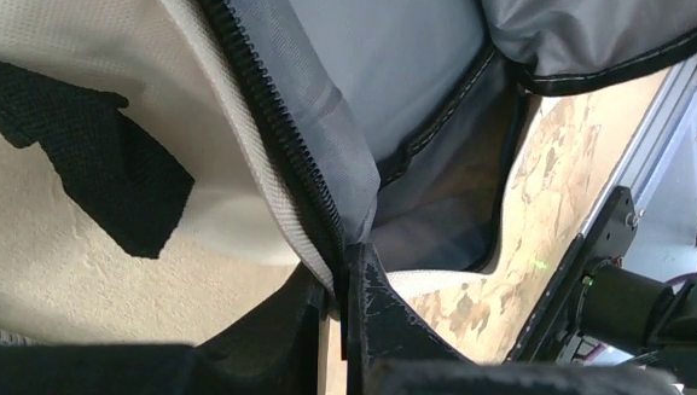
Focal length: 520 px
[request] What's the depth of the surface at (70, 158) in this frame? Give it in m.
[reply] 0.122 metres.
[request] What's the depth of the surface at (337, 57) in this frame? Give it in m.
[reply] 0.198 metres.
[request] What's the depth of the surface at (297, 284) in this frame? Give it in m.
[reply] 0.109 metres.
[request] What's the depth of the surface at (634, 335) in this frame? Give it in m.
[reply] 0.384 metres.
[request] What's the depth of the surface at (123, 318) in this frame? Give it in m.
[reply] 0.184 metres.
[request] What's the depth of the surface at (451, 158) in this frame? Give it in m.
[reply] 0.259 metres.
